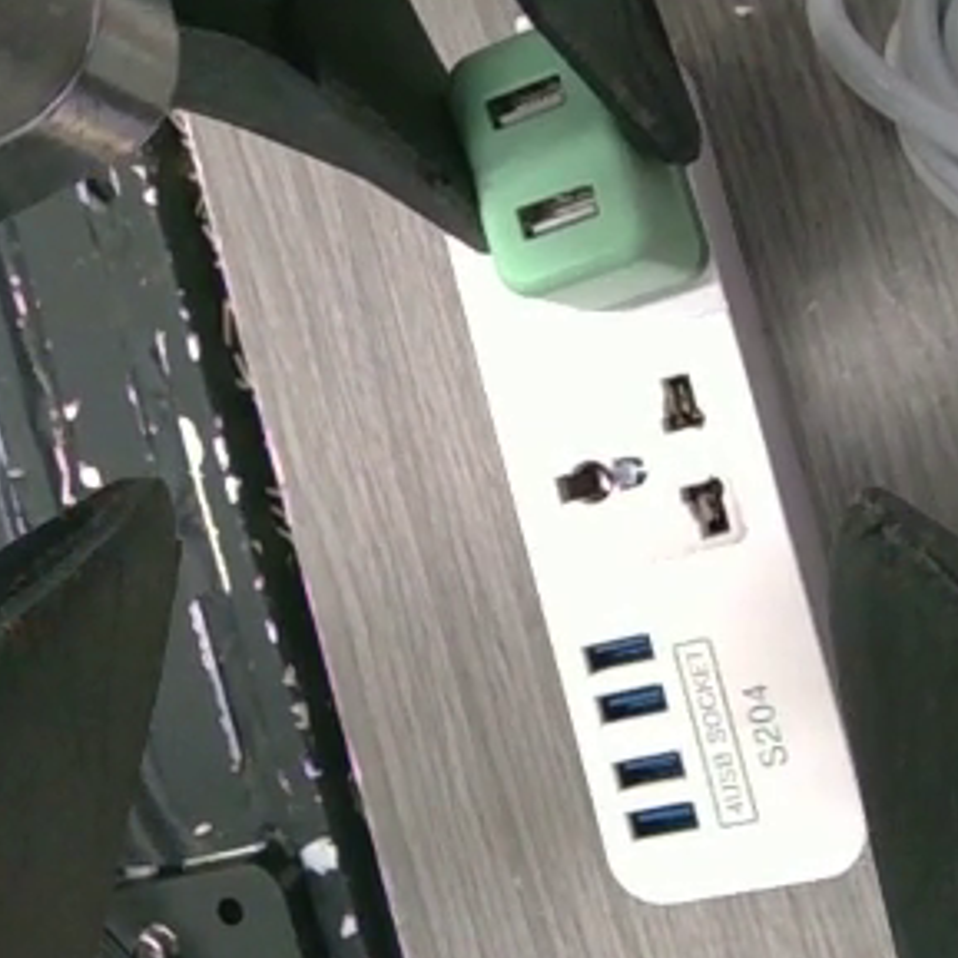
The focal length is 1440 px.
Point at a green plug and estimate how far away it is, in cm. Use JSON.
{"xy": [591, 220], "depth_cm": 21.8}
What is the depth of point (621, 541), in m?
0.262
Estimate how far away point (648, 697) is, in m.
0.261
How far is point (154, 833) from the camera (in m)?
0.327
